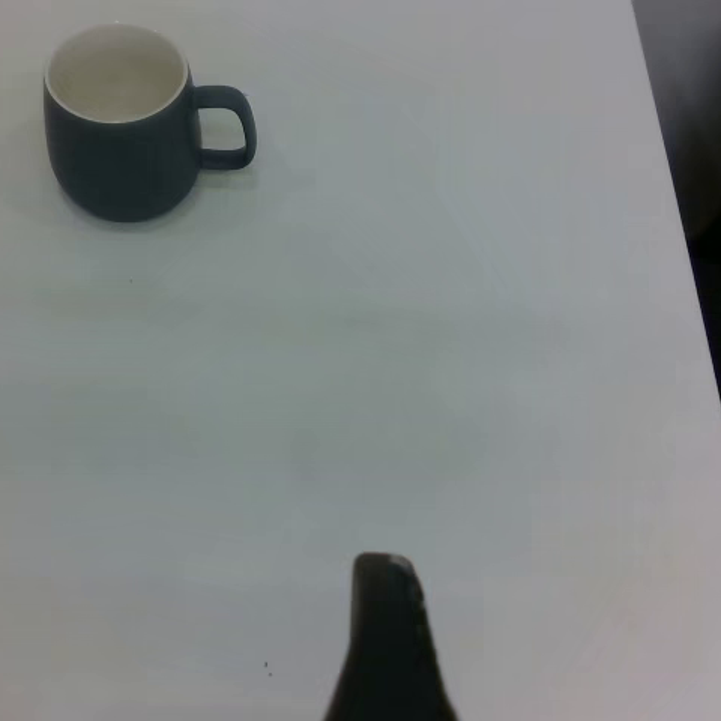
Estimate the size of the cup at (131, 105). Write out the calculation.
Physical size ≈ 10.7 cm
Edges: (88, 29), (184, 196)
Apparent size = √((184 − 88)² + (196 − 29)²) = 193 px
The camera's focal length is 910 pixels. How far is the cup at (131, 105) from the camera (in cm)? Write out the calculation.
Distance = focal length × physical size / apparent size = 910 × 10.7 / 193 = 50.5 cm
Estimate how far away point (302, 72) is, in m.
0.621
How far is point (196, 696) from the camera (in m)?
0.434
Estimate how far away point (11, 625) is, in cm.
44.8
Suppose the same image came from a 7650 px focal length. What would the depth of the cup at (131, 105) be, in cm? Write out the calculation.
Distance = focal length × physical size / apparent size = 7650 × 10.7 / 193 = 424.1 cm
